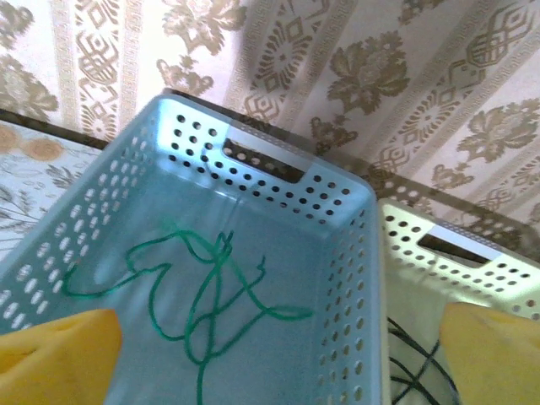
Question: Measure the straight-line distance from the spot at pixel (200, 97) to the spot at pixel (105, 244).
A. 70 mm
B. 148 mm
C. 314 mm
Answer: B

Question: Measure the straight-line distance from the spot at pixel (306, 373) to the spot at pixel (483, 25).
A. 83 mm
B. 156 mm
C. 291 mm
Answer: C

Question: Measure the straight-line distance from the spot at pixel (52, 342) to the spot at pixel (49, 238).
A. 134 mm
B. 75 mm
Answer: A

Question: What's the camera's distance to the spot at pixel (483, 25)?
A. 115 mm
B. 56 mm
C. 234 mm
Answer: C

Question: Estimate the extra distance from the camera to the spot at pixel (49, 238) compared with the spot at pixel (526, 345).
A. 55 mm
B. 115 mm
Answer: B

